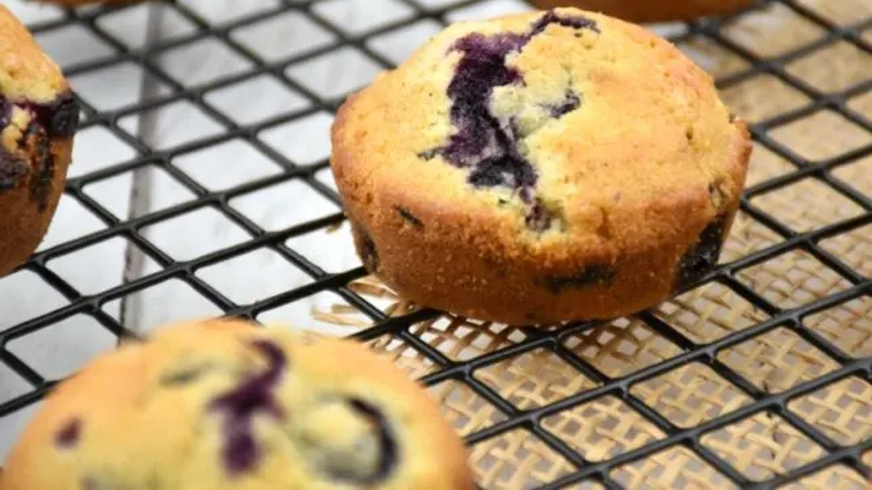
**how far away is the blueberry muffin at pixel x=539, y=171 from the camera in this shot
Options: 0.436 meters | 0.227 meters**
0.436 meters

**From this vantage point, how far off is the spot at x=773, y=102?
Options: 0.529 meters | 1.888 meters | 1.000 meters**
0.529 meters

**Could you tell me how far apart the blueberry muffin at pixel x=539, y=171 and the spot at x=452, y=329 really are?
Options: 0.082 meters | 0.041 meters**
0.041 meters

